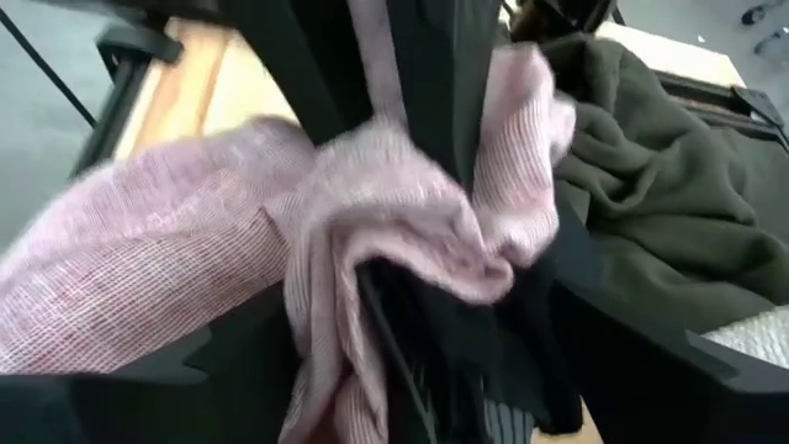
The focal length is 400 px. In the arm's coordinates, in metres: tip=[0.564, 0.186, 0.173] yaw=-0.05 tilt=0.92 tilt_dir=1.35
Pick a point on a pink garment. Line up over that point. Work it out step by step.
Pink garment: at (384, 199)
Where the gripper would land: (436, 293)
Error right in the image ~ -0.023 m
Error up in the image ~ -0.002 m
Image right, in the arm's axes = (cos(yaw), sin(yaw)) = (cos(-0.05), sin(-0.05)) = (0.999, -0.050)
Image up, in the arm's axes = (-sin(yaw), cos(yaw)) = (0.050, 0.999)
Move = error right * image right + error up * image up = -0.023 * (0.999, -0.050) + (-0.002) * (0.050, 0.999) = (-0.023, -0.001) m
Target = tip + move = (0.564, 0.186) + (-0.023, -0.001) = (0.541, 0.185) m
Length of the move = sqrt((-0.023)**2 + (-0.001)**2) = 0.023 m
Lined up before the move (within 0.02 m)? 0.023 >= 0.02, so no
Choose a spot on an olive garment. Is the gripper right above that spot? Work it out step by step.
Olive garment: at (666, 185)
Where the gripper would land: (436, 293)
Error right in the image ~ 0.220 m
Error up in the image ~ 0.142 m
Image right, in the arm's axes = (cos(yaw), sin(yaw)) = (cos(-0.05), sin(-0.05)) = (0.999, -0.050)
Image up, in the arm's axes = (-sin(yaw), cos(yaw)) = (0.050, 0.999)
Move = error right * image right + error up * image up = 0.220 * (0.999, -0.050) + 0.142 * (0.050, 0.999) = (0.227, 0.131) m
Target = tip + move = (0.564, 0.186) + (0.227, 0.131) = (0.791, 0.317) m
Length of the move = sqrt(0.227**2 + 0.131**2) = 0.262 m
Lined up (within 0.02 m)? 0.262 >= 0.02, so no
